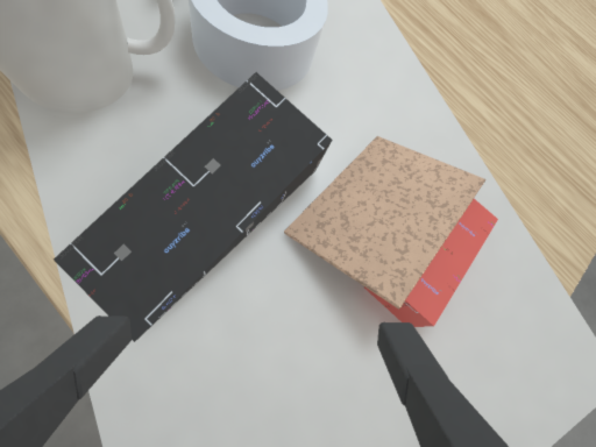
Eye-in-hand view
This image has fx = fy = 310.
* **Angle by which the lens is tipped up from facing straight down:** 23°
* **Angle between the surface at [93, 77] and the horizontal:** 87°
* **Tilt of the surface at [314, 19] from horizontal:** 0°
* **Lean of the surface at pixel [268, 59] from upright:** 0°
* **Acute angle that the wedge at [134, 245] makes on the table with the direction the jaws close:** 50°
